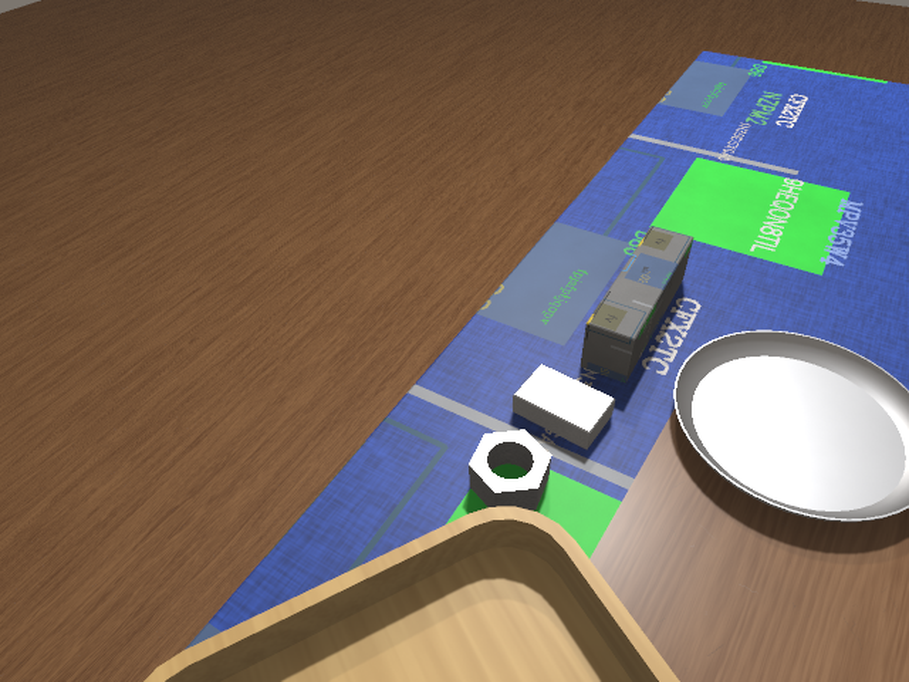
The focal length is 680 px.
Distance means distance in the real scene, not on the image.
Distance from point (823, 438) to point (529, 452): 6.7 inches
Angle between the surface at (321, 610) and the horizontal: 89°
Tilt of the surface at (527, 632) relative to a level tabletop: 0°
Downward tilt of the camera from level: 43°
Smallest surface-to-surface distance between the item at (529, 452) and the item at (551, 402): 0.9 inches
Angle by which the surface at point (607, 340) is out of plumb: 0°
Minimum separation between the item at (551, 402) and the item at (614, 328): 1.0 inches
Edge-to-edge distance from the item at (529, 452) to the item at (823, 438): 3.1 inches
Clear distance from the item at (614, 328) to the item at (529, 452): 3.1 inches
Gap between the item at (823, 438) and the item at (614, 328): 1.1 inches
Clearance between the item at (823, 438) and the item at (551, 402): 1.3 inches
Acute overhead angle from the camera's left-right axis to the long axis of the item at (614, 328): 59°
